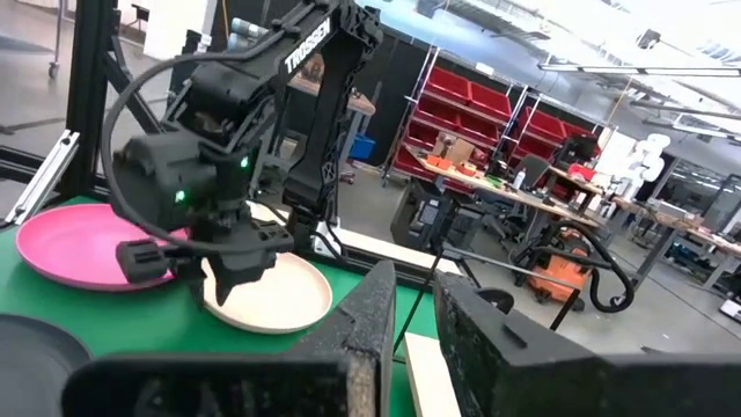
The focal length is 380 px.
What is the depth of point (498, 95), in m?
3.932
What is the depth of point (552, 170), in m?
3.607
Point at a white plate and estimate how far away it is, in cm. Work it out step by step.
Pixel: (273, 306)
Edges: (205, 299), (330, 289)
Apparent size = sqrt((330 - 205)**2 + (299 - 289)**2) = 125 px
Real size ~ 16.9 cm
Distance = focal length * real size / apparent size = 380 * 16.9 / 125 = 51.4 cm
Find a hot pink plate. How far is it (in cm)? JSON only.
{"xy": [67, 239], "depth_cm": 47.0}
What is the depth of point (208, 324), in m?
0.433
